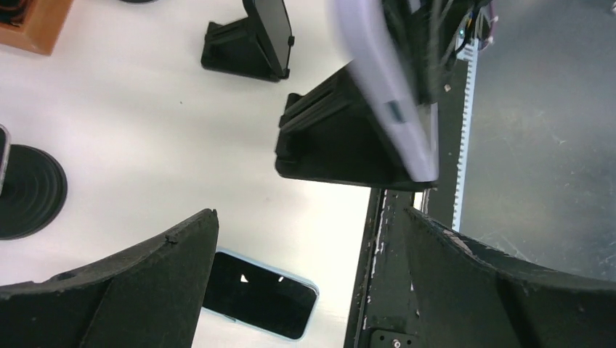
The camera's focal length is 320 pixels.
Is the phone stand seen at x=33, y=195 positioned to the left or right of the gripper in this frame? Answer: left
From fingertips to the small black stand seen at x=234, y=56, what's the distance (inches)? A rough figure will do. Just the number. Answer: 14
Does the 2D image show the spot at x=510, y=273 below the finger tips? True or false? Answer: True.
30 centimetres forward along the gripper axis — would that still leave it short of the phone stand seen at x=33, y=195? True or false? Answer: False.
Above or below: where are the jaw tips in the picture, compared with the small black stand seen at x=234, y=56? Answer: Below.
